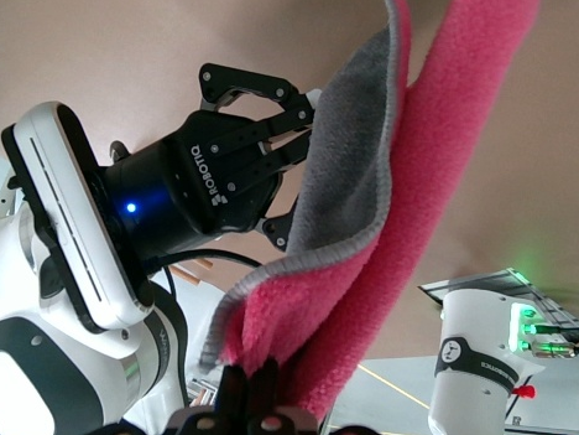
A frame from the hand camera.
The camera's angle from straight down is 61°.
